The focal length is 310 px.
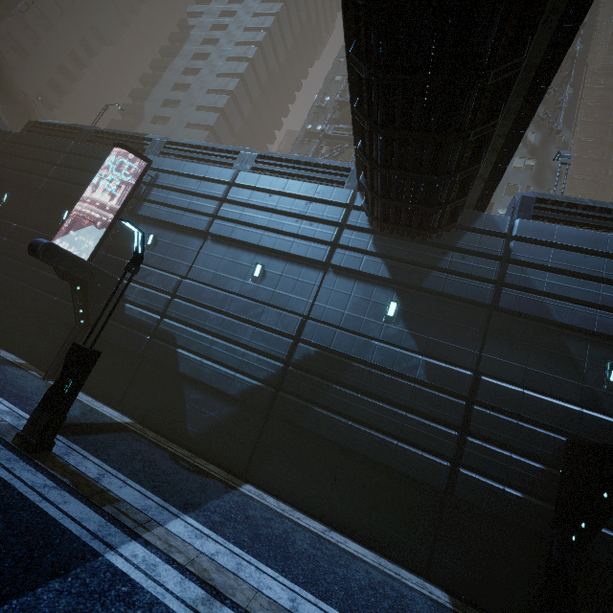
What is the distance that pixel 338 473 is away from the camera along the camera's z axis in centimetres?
979

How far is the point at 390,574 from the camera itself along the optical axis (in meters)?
7.98

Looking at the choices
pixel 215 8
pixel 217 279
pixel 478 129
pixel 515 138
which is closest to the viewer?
pixel 478 129

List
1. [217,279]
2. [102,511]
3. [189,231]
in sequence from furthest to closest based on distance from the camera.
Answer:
[189,231] > [217,279] > [102,511]

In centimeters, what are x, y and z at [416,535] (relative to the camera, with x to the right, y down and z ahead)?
(316, 661, 883)

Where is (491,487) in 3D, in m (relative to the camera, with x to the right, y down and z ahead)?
(5.23, 5.10, 8.66)

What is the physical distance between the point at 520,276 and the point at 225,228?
38.5 ft

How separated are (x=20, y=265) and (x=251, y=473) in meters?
16.2

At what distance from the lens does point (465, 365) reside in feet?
32.9

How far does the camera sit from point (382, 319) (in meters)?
11.1

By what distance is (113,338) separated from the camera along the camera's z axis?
518 inches

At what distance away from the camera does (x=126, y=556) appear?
198 inches

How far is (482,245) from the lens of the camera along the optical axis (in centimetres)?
1103

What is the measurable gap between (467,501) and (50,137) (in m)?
29.3

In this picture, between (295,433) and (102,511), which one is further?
(295,433)

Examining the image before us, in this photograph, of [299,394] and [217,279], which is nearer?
[299,394]

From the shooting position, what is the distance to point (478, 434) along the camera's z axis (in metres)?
9.17

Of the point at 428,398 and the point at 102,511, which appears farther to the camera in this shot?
the point at 428,398

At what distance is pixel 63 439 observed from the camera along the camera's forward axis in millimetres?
8125

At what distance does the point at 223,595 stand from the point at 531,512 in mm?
8149

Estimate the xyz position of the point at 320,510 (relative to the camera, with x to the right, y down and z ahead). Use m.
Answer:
(0.43, 6.34, 9.55)

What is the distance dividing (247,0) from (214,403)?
60217 mm

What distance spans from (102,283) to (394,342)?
12.3 metres
